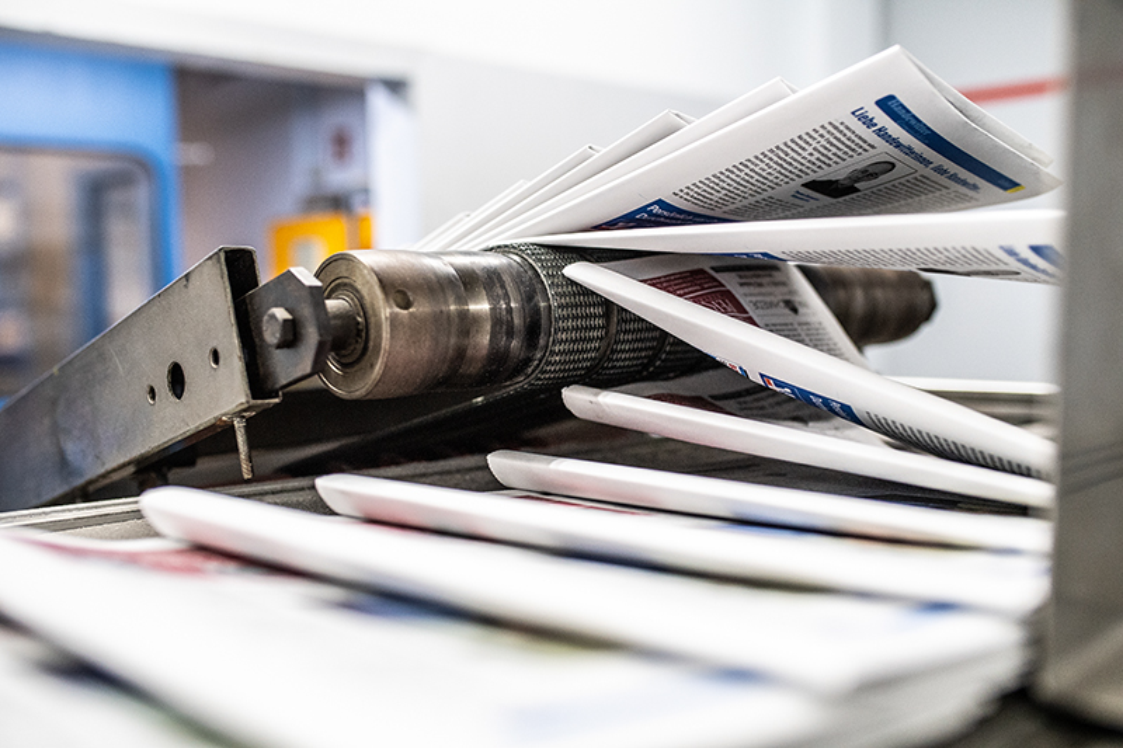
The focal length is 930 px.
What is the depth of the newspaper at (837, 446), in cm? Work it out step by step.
Edges: (564, 400), (1054, 493)
Physical size ≈ 20.6 cm
Apparent size = √((1054 − 564)² + (493 − 400)²) = 499 px
Depth = focal length × physical size / apparent size = 930 × 20.6 / 499 = 38.4 cm
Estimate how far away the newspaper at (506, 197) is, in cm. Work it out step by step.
Edges: (420, 250), (600, 149)
Physical size ≈ 12.1 cm
Apparent size = √((600 − 420)² + (250 − 149)²) = 206 px
Depth = focal length × physical size / apparent size = 930 × 12.1 / 206 = 54.6 cm
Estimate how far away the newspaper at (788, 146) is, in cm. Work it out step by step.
Edges: (532, 221), (1055, 189)
Physical size ≈ 25.1 cm
Apparent size = √((1055 − 532)² + (221 − 189)²) = 524 px
Depth = focal length × physical size / apparent size = 930 × 25.1 / 524 = 44.5 cm
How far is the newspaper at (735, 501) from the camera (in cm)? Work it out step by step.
Edges: (489, 469), (1052, 543)
Physical size ≈ 19.0 cm
Apparent size = √((1052 − 489)² + (543 − 469)²) = 568 px
Depth = focal length × physical size / apparent size = 930 × 19.0 / 568 = 31.1 cm
